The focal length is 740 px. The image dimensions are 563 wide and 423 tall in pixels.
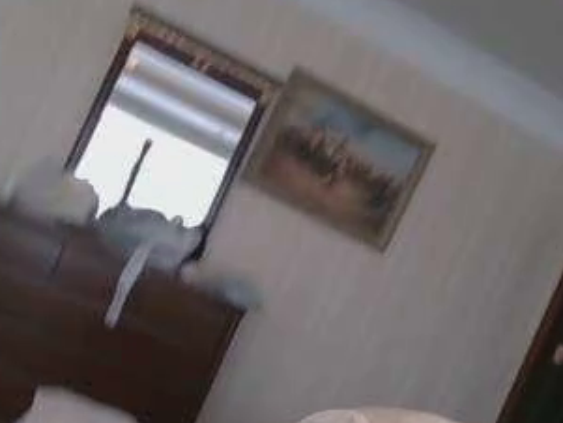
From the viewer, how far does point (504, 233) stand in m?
3.83

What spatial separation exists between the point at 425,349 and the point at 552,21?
1.69m

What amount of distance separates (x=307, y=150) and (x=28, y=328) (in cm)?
151.6

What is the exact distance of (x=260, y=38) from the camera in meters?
3.60

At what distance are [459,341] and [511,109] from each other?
124.4 centimetres

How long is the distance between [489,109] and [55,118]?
2.12 meters

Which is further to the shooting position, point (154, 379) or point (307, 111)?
point (307, 111)

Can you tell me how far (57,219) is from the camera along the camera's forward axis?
3.04 metres

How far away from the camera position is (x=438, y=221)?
12.353 feet

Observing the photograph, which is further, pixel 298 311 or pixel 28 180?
pixel 298 311

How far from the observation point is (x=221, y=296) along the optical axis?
3067 mm

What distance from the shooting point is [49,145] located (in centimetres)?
341.0

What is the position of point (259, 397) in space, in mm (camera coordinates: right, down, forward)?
(-108, 918, 3581)

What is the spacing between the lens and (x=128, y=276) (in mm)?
2954

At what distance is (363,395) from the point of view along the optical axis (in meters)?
3.70

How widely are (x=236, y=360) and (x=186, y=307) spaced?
640mm

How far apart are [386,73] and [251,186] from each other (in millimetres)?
880

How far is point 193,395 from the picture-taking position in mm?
3050

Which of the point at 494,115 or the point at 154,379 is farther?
the point at 494,115

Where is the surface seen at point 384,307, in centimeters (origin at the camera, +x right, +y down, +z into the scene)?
(52.6, 49.2, 370.7)

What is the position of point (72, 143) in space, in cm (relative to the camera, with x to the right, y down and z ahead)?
(-93.2, -29.8, 342.1)
